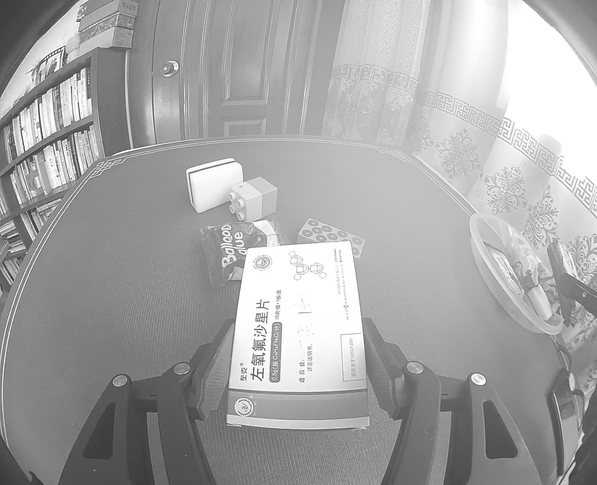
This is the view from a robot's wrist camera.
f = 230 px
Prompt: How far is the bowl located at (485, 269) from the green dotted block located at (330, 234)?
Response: ~7.7 inches

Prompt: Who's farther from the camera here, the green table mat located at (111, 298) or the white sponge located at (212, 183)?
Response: the white sponge

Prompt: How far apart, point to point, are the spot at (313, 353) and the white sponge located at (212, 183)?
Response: ~7.9 inches

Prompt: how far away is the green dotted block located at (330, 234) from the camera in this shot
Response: ~8.4 inches

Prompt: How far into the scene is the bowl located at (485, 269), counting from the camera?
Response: ~8.2 inches

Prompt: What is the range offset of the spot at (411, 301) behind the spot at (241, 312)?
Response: ~3.0 inches

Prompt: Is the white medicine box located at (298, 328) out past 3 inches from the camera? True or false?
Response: true

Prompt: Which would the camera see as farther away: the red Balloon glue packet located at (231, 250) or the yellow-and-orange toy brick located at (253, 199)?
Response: the yellow-and-orange toy brick

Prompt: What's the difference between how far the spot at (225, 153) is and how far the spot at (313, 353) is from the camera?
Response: ~10.1 inches

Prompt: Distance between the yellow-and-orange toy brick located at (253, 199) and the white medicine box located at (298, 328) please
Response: ~5.9 inches

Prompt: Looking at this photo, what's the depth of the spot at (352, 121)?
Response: ~22.0 inches

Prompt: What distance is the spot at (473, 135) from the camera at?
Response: ~15.3 inches

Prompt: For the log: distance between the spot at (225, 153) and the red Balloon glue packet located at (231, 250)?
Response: ~10.6 inches

